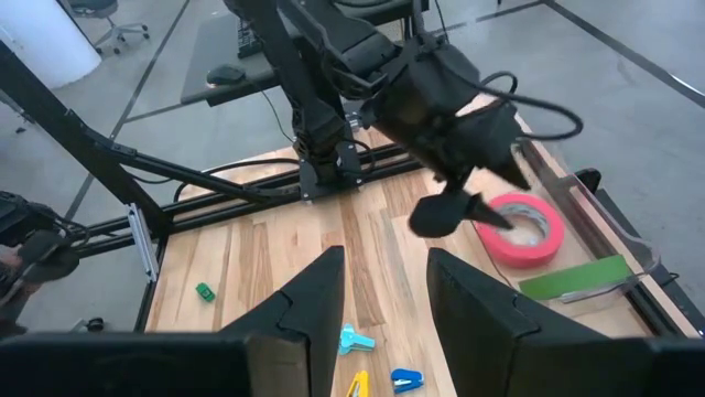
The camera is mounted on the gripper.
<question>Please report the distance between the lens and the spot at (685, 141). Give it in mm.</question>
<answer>approx. 1633 millimeters</answer>
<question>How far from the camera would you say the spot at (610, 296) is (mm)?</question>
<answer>approx. 469 millimeters</answer>
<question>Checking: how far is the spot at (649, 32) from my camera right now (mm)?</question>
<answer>approx. 2232 millimeters</answer>
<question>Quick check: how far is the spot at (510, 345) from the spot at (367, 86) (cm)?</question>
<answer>approx. 33.2 centimeters</answer>
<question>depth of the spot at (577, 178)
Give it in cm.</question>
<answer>approx. 56.9 centimeters</answer>
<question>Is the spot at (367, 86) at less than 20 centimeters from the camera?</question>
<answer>no</answer>
